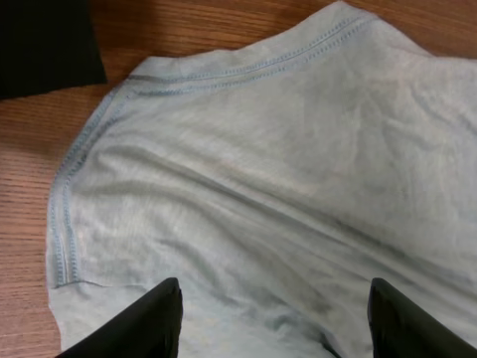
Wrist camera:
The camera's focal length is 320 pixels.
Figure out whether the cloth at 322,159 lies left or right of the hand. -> right
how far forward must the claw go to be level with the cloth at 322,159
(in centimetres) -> 13.4 cm
